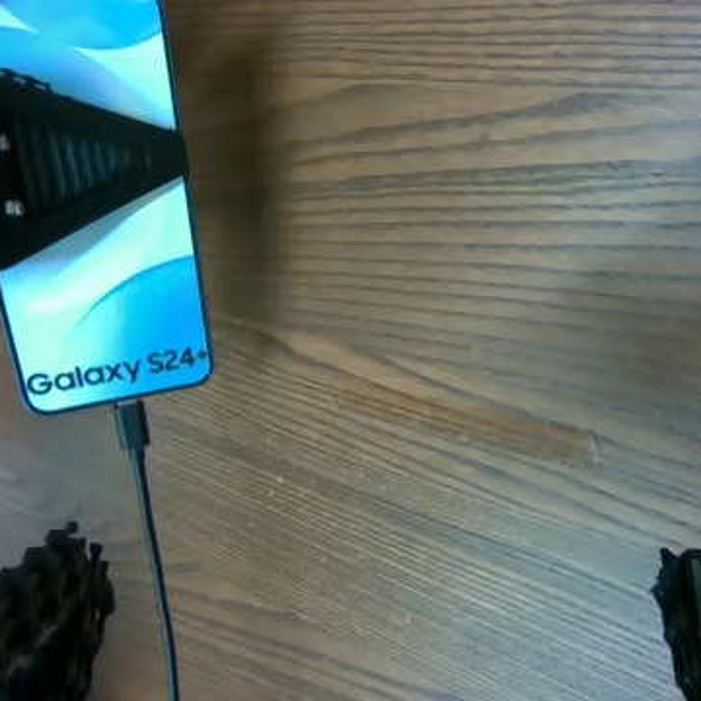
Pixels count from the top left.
[request] What's the distance between the gripper's fingertips and the phone?
(A) 17.0 in
(B) 8.0 in
(C) 35.9 in
[reply] (B) 8.0 in
